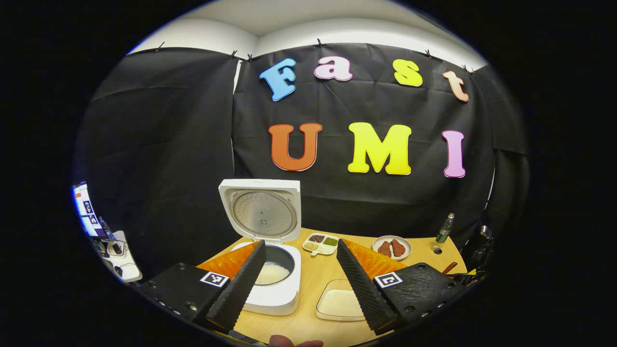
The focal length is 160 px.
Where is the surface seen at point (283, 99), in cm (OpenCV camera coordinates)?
(-14.6, -51.5, 81.0)

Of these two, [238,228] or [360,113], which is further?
[360,113]

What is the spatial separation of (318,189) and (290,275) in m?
0.58

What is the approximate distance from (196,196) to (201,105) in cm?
61.6

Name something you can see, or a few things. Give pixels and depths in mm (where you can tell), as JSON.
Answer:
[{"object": "plate", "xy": [391, 247], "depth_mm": 569}, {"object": "divided dish", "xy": [321, 242], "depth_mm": 665}, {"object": "rice cooker", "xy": [273, 284], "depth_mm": 269}, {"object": "water bottle", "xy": [444, 229]}]

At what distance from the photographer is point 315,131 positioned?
2.637 feet

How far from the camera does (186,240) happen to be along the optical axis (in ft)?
2.13

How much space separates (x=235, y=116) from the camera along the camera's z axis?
86.7cm

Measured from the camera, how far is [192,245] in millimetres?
676

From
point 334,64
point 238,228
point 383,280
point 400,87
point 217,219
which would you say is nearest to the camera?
point 383,280

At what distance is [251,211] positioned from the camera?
0.42 meters

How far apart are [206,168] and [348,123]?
0.86 m

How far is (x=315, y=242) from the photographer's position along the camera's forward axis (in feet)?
2.18

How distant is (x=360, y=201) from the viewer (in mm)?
787

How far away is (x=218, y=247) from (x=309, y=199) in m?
0.76

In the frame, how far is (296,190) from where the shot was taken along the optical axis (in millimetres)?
377

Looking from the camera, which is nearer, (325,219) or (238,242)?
(238,242)

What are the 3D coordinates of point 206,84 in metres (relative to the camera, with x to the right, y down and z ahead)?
(-0.631, -0.645, 0.632)
